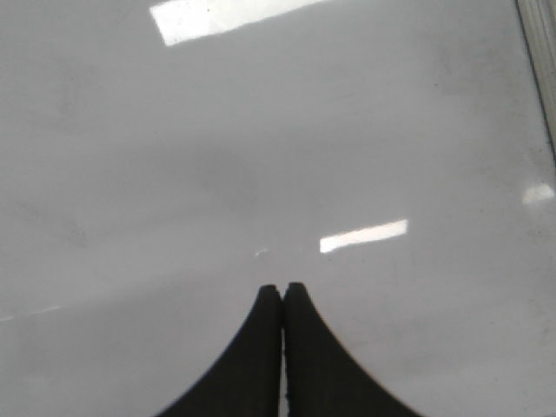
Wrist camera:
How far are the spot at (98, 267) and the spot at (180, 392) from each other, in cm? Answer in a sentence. The distance is about 6.7 centimeters.
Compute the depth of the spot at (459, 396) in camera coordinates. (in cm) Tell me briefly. Somewhere near 19.0 centimeters.
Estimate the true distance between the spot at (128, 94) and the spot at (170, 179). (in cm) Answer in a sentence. My estimate is 4.3 centimeters.
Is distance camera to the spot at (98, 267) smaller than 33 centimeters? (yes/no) yes
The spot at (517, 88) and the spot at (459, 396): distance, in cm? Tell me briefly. Around 13.9 centimeters, point to point.
